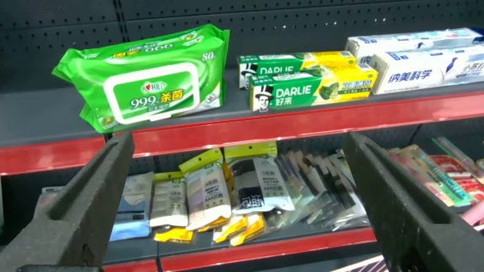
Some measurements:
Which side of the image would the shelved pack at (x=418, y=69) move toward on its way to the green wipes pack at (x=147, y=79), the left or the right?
left
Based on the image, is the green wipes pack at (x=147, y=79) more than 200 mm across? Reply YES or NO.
NO
